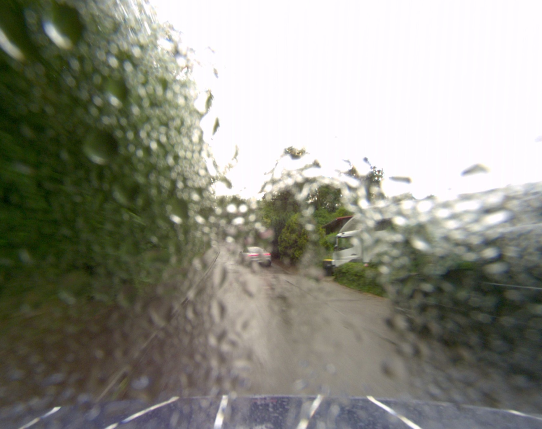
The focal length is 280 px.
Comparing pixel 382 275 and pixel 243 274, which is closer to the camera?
pixel 382 275

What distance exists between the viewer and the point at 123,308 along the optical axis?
6.54 meters

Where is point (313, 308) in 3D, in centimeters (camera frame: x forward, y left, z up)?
(874, -126, -293)

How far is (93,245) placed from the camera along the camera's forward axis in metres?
5.00

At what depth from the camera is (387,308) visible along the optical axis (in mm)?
9244

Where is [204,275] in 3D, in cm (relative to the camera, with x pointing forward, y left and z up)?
(1476, 373, -335)

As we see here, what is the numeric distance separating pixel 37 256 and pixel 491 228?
13719 mm

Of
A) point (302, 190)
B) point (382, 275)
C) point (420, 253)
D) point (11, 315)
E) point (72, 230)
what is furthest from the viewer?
point (302, 190)

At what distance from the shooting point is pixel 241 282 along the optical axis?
15180 mm

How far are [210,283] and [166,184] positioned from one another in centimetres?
718

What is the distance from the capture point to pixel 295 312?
26.3 ft

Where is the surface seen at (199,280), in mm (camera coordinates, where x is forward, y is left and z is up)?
(12696, 3440, -3128)

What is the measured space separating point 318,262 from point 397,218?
7639 millimetres

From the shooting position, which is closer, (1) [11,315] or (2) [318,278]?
(1) [11,315]

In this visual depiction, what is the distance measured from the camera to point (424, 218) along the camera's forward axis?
1281 cm

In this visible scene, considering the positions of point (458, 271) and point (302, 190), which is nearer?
point (458, 271)

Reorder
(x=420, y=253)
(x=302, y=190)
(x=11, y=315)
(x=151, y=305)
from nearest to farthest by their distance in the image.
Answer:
(x=11, y=315) < (x=151, y=305) < (x=420, y=253) < (x=302, y=190)

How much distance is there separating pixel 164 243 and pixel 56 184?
24.6ft

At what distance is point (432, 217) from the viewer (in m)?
12.6

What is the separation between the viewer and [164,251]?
12209 millimetres

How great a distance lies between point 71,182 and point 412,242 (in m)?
9.50

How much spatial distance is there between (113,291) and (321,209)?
79472mm

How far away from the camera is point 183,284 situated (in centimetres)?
1117
